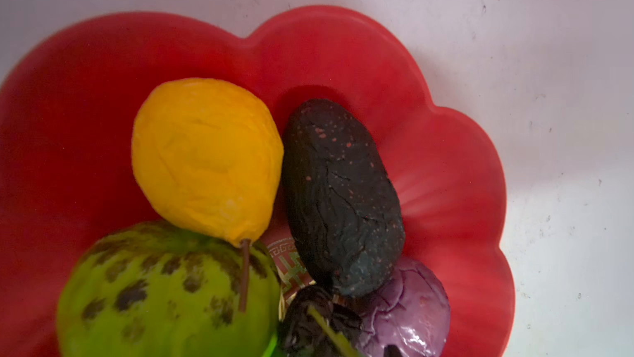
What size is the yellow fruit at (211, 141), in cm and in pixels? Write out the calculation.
Actual size ≈ 5.1 cm
Edge pixels: (182, 227), (231, 83)
Size in the image = √((231 - 182)² + (227 - 83)²) = 152 px
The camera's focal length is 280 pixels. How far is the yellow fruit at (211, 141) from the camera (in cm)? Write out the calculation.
Depth = focal length · actual size / size in the image = 280 · 5.1 / 152 = 9.4 cm
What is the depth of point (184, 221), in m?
0.095
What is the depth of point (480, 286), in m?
0.176
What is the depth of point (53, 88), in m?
0.085
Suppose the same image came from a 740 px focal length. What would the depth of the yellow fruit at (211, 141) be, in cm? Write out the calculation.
Depth = focal length · actual size / size in the image = 740 · 5.1 / 152 = 24.8 cm
